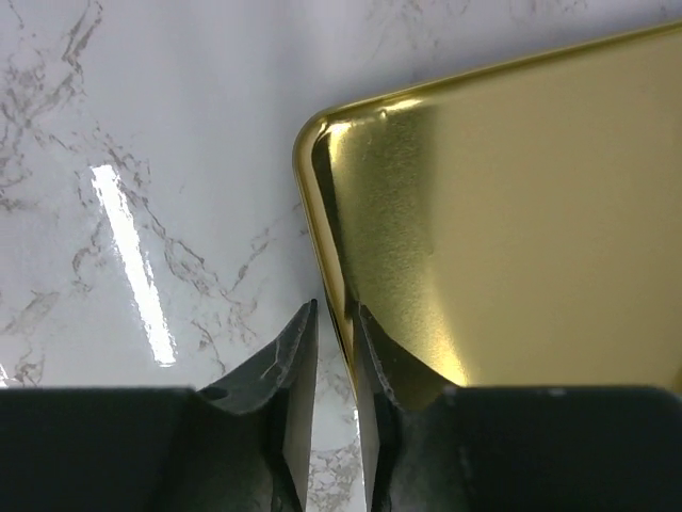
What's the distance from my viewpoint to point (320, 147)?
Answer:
13.4 cm
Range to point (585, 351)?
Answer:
17.9 cm
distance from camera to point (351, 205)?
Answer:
14.1 cm
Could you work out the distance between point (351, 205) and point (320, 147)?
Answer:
2.2 cm
